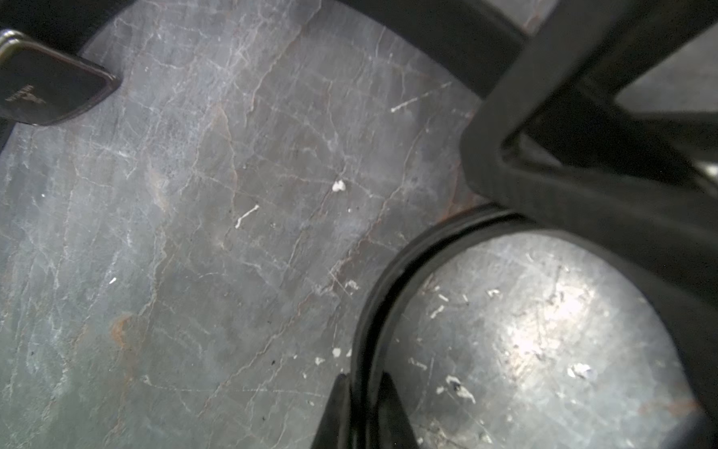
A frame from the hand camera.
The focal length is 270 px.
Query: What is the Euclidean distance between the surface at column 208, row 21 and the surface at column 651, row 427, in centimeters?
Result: My estimate is 23.0 centimeters.
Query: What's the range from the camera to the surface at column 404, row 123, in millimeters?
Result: I'd say 106 millimeters.
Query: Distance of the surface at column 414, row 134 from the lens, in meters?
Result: Roughly 0.105 meters.
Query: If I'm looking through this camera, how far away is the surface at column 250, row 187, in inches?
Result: Roughly 4.9 inches from the viewpoint.
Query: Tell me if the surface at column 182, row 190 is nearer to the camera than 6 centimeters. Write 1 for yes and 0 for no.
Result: 0
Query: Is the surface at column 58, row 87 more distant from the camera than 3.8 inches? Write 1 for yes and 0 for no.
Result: 1
